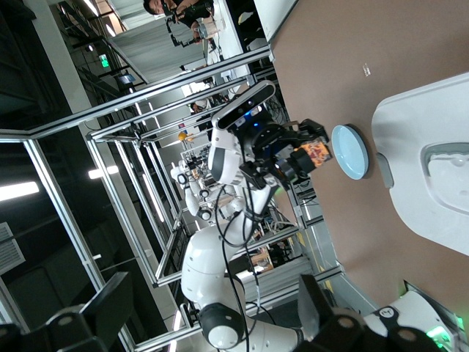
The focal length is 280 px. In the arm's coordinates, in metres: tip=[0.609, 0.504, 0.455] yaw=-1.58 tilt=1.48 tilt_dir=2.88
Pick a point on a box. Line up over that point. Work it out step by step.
Box: pixel (425, 176)
Going straight down, the gripper lands: right of the picture
Offset right in the picture: about 0.014 m (as if seen from straight overhead; perspective puts the point's pixel left of the landing spot)
Offset up in the picture: about -0.225 m
Picture right, in the arm's axes = (cos(yaw), sin(yaw)) = (cos(-1.58), sin(-1.58)) = (-0.009, -1.000)
Picture up, in the arm's axes = (-sin(yaw), cos(yaw)) = (1.000, -0.009)
Move = offset right * picture right + offset up * picture up = 0.014 * (-0.009, -1.000) + (-0.225) * (1.000, -0.009) = (-0.225, -0.012) m
New position = tip + move = (0.609, 0.504) + (-0.225, -0.012) = (0.384, 0.492) m
Length of the move = sqrt((-0.225)^2 + (-0.012)^2) = 0.225 m
Lined up already (within 0.02 m)? 0.225 >= 0.02, so no
